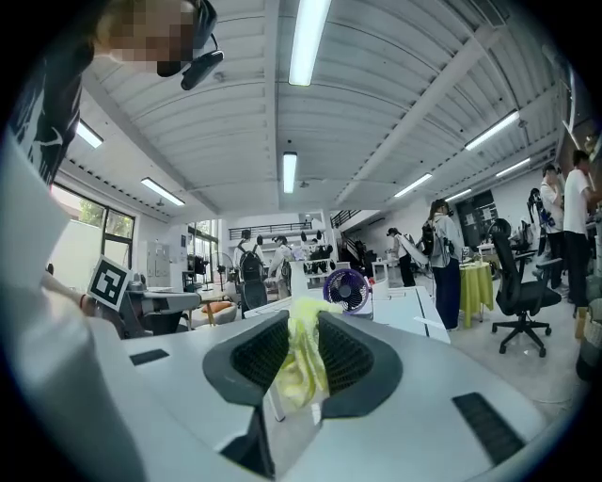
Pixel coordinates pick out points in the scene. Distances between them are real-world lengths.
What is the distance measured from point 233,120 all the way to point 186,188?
1908mm

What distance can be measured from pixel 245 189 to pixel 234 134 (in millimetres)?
1616

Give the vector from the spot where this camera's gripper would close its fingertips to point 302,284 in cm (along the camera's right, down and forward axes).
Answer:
(-0.1, 17.1, 62.0)

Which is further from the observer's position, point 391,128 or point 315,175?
point 315,175

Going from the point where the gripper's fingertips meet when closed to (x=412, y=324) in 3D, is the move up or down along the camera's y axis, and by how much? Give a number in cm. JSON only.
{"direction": "down", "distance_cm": 19.7}

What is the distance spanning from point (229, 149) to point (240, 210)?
240.0cm

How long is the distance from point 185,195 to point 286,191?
2.418 metres

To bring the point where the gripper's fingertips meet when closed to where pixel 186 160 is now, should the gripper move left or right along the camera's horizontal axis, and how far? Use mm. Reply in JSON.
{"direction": "left", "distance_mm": 2036}

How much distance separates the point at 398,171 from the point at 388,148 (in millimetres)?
1285

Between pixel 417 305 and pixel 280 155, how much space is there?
2768 mm

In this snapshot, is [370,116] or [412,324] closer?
[412,324]

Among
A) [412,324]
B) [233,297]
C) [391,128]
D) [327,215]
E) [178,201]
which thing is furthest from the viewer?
[327,215]

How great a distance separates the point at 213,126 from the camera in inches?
55.92

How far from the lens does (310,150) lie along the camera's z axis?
2286mm

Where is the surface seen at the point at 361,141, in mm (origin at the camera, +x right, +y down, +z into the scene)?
(1027, -1789, 2114)

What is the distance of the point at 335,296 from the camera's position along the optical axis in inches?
18.14

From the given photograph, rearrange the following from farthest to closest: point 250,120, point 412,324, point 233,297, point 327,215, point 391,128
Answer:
point 327,215
point 233,297
point 391,128
point 250,120
point 412,324

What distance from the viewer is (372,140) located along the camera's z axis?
81.58 inches

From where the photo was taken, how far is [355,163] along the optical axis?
2728 mm

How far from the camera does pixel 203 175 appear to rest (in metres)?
2.368

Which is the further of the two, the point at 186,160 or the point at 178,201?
the point at 178,201

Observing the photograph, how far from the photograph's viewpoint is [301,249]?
749 mm

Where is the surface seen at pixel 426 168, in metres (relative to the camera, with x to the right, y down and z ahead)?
(3.154, -1.908, 2.720)

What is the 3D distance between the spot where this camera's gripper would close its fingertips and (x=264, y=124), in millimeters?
2319

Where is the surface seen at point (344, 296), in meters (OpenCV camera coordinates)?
(0.135, 0.178, 0.442)

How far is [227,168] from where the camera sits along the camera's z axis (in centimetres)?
233.1

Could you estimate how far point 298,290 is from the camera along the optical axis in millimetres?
717
